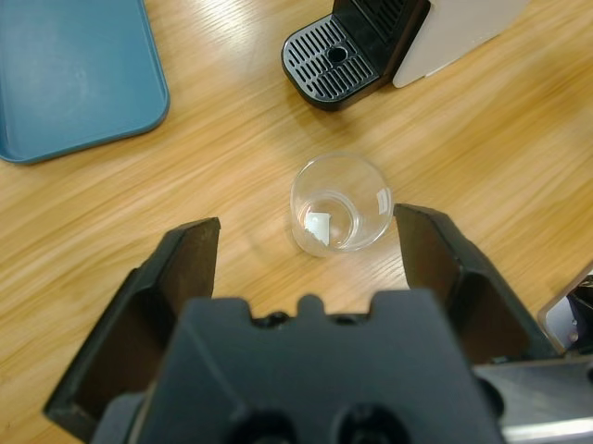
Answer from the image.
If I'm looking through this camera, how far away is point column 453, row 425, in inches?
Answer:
1.5 in, roughly.
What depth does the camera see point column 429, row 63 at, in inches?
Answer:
About 10.8 in.
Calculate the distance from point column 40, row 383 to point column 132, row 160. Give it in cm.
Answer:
I'd say 21.1 cm.
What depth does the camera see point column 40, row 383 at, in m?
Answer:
Roughly 0.227 m from the viewpoint.
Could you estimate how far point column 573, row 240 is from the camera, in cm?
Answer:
Roughly 28.6 cm.
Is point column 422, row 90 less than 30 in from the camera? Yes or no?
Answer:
Yes.
